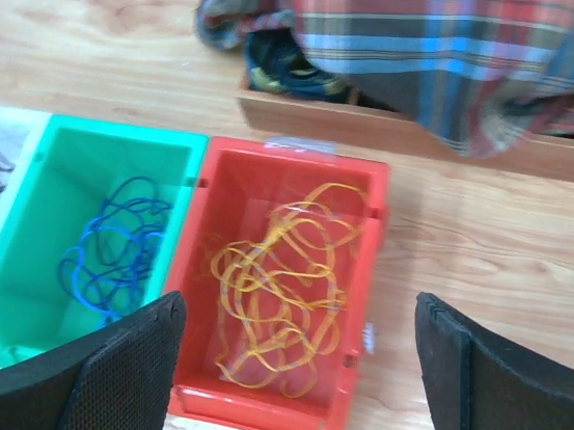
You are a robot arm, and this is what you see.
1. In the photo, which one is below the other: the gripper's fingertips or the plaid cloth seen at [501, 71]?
the gripper's fingertips
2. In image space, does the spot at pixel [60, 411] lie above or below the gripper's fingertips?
below
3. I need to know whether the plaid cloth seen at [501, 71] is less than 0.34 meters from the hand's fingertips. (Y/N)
Y
